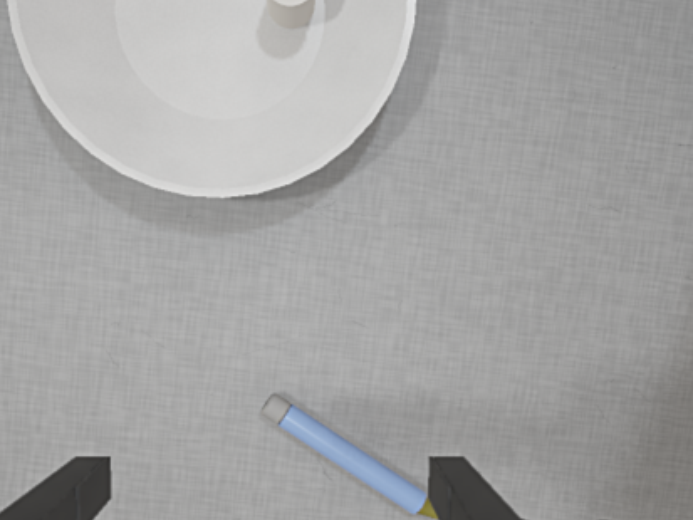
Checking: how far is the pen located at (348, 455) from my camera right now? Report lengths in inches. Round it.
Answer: About 9 in from the camera.
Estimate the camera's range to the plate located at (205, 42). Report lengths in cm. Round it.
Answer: The depth is 24 cm.
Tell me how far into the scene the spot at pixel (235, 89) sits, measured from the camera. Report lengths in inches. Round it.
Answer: 9 in from the camera.
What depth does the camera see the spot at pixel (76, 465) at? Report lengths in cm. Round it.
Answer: Estimated at 13 cm.
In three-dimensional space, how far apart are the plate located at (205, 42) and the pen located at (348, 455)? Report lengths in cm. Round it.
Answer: Around 17 cm, point to point.
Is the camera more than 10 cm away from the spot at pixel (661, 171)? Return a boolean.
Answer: True
